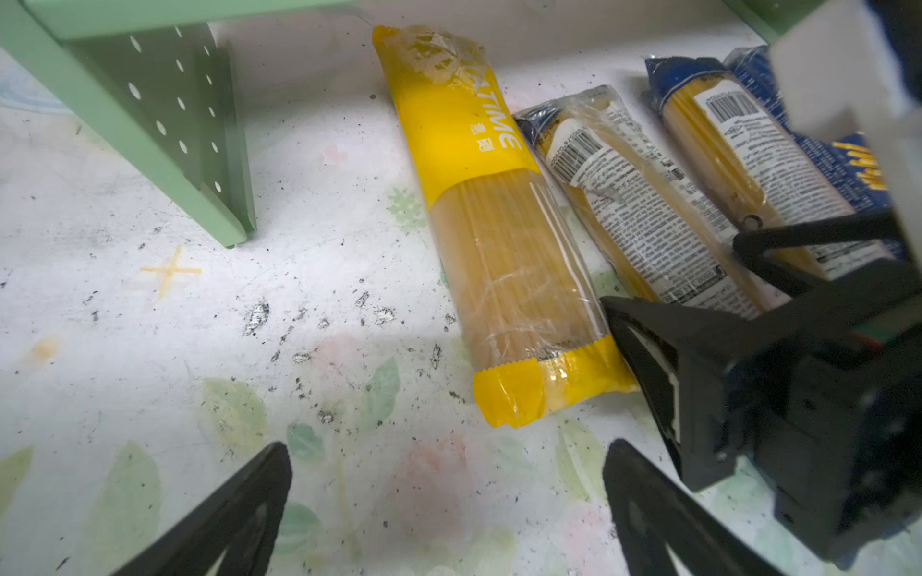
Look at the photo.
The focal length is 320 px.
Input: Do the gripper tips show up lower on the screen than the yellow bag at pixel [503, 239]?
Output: yes
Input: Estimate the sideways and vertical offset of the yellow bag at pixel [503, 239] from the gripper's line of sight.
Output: 31 mm to the right / 26 mm up
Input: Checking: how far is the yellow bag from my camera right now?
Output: about 175 mm
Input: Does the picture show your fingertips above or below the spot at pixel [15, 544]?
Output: above
